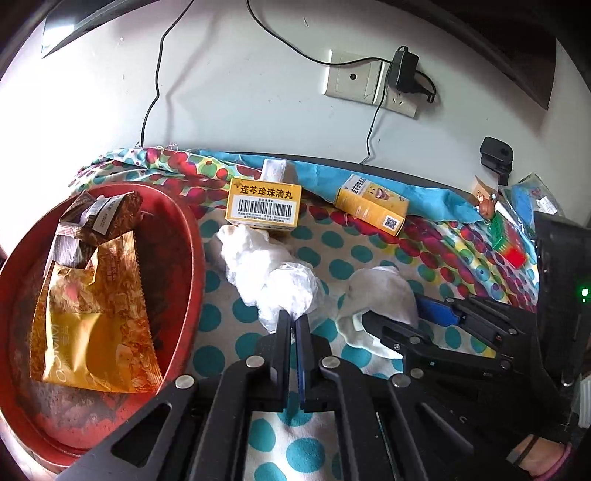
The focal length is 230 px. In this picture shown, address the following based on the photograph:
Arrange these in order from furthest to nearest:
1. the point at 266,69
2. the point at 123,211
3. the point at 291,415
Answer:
the point at 266,69
the point at 123,211
the point at 291,415

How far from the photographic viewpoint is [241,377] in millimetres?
67

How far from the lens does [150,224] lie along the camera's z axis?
224 mm

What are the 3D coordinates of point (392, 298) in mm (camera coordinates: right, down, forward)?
(70, 30, 145)

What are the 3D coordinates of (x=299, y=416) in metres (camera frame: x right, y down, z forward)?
(0.005, 0.101, 0.117)

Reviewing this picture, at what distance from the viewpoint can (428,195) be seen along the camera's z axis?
0.322m

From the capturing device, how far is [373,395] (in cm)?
6.4

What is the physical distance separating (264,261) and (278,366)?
68mm

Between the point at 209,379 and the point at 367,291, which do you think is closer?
the point at 209,379

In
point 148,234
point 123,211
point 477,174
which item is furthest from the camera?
point 477,174

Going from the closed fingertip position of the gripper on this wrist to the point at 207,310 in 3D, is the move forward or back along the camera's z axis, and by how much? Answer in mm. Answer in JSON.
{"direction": "forward", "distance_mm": 40}

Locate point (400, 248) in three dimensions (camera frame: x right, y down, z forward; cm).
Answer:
(12.6, -0.8, 24.3)

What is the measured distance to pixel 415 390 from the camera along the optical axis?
0.188 feet

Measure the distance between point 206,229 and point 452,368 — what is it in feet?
0.786

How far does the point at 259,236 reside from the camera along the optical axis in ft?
0.478

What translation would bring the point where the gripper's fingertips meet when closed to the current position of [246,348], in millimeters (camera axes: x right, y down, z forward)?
(-33, 34, 24)

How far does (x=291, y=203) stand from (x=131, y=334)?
0.489 ft

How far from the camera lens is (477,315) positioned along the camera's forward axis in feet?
0.392

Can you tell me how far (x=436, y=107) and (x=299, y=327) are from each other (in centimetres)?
44.5

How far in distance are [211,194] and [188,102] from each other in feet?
0.648

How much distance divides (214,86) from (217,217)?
24.2 centimetres

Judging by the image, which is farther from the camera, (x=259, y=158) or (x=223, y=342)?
(x=259, y=158)

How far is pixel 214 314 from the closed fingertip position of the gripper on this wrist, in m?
0.073

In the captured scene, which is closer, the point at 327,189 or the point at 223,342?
the point at 223,342

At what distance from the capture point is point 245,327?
166 millimetres

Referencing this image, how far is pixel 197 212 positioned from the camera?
24.1 centimetres

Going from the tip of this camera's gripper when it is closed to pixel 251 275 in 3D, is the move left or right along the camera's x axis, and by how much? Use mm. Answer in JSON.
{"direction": "left", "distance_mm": 23}
